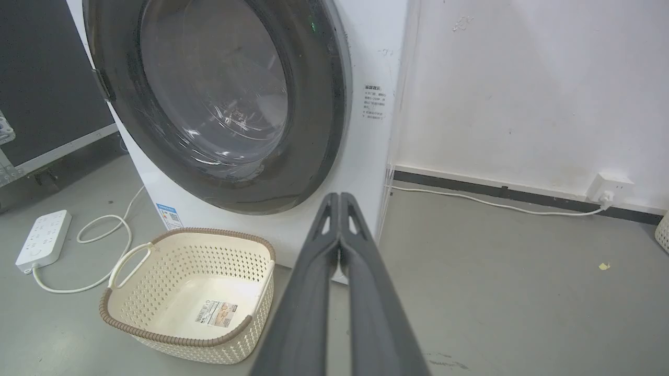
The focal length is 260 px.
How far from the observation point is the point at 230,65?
18.05 inches

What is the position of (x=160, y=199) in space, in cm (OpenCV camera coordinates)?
(-46.4, 3.5, 67.7)

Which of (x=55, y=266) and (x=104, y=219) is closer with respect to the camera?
(x=55, y=266)

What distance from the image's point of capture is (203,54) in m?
0.460

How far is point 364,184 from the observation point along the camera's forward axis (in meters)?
0.438

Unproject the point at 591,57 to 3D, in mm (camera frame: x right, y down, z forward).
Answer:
(693, -348, 643)

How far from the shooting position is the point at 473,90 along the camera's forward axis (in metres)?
0.772

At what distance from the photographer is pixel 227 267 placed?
641mm

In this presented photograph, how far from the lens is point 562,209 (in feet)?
2.840

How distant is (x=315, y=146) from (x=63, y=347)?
71.3cm

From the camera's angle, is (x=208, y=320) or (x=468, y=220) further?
(x=468, y=220)

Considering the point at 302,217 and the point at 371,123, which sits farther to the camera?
the point at 302,217

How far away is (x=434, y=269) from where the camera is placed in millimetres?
693

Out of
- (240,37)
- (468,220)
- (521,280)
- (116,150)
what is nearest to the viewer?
(240,37)

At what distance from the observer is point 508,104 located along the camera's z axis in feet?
2.510

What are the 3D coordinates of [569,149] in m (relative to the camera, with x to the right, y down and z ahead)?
(0.746, -0.117, 0.777)

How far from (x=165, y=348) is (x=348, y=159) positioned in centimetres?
46.3

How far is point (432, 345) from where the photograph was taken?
1.754 feet

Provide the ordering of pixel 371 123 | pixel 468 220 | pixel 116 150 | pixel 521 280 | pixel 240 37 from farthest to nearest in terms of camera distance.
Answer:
pixel 116 150 > pixel 468 220 > pixel 521 280 > pixel 240 37 > pixel 371 123

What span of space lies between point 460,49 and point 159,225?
1078mm

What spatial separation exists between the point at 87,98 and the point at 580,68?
5.620 feet

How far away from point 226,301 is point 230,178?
12.57 inches

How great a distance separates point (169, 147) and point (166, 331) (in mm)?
402
